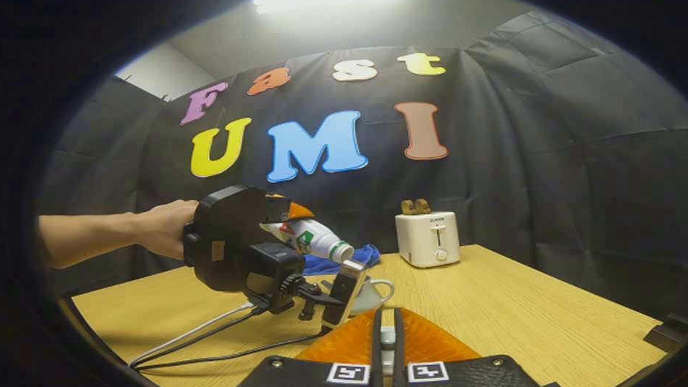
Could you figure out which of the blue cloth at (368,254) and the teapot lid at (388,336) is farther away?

blue cloth

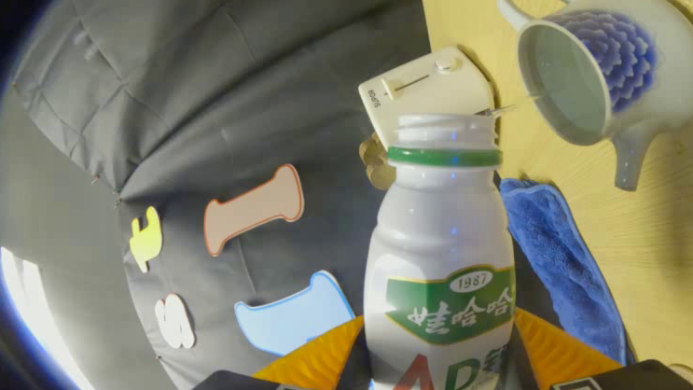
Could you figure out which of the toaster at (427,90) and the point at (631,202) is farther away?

toaster at (427,90)

